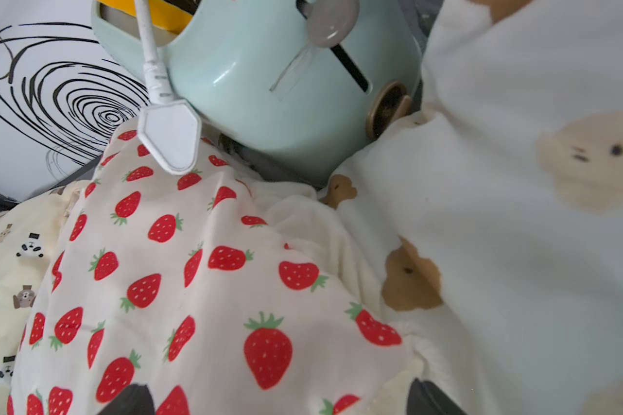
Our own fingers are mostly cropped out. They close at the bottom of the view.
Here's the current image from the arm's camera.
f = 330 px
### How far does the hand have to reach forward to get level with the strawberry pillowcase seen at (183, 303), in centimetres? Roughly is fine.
5 cm

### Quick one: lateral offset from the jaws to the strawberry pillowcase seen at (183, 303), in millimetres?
Left: 43 mm

